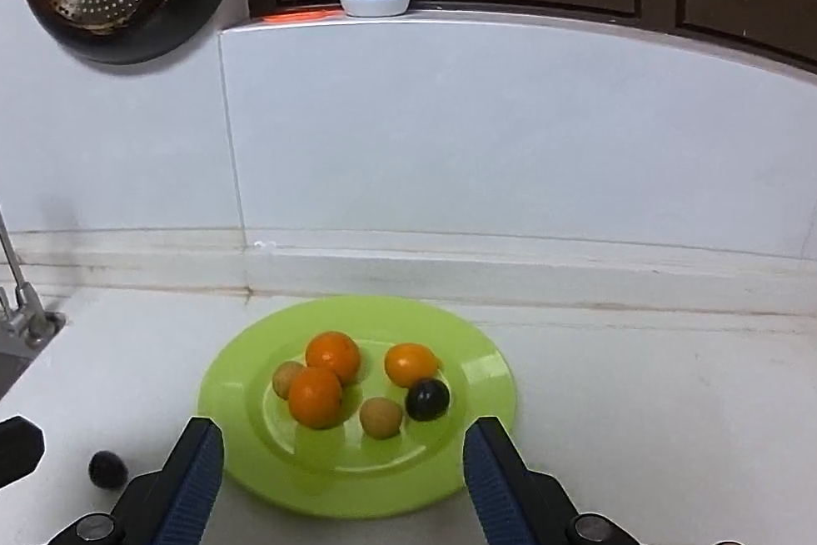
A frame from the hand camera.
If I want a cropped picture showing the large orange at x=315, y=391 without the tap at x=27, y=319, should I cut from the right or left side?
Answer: left
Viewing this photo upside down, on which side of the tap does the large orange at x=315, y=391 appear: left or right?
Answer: left
